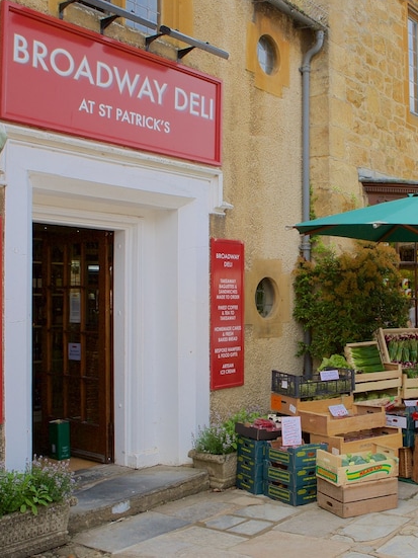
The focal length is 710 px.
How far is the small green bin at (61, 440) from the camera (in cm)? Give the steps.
Edge pixels: (59, 419), (60, 460)
True size ≈ 40.9 cm
Apparent size = √((60 − 59)² + (460 − 419)²) = 41 px
Distance = focal length × true size ÷ apparent size = 710 × 40.9 ÷ 41 = 708.3 cm
